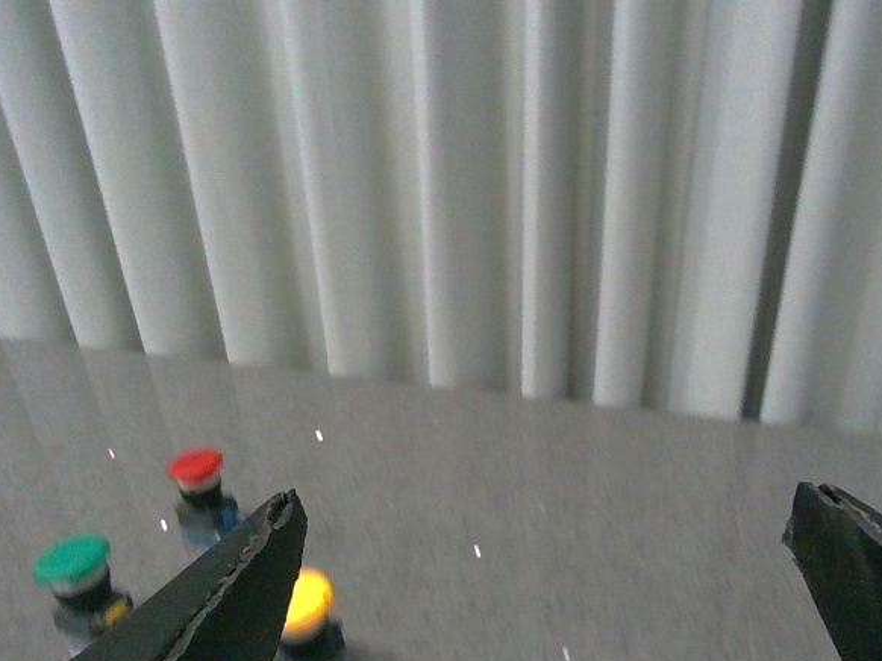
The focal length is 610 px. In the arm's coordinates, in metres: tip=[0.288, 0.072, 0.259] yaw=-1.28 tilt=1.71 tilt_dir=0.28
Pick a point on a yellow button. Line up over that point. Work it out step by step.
Yellow button: pixel (309, 645)
Spot straight below the gripper: below the image
Error right in the image ≈ -0.102 m
Error up in the image ≈ 0.144 m
Image right, in the arm's axes = (cos(yaw), sin(yaw)) = (cos(-1.28), sin(-1.28)) = (0.287, -0.958)
Image up, in the arm's axes = (-sin(yaw), cos(yaw)) = (0.958, 0.287)
Move = error right · image right + error up · image up = -0.102 · (0.287, -0.958) + 0.144 · (0.958, 0.287) = (0.109, 0.139) m
New position = tip + move = (0.288, 0.072) + (0.109, 0.139) = (0.397, 0.211) m
Length of the move = √(0.109² + 0.139²) = 0.177 m
Lined up already (within 0.02 m)? 0.177 ≥ 0.02, so no
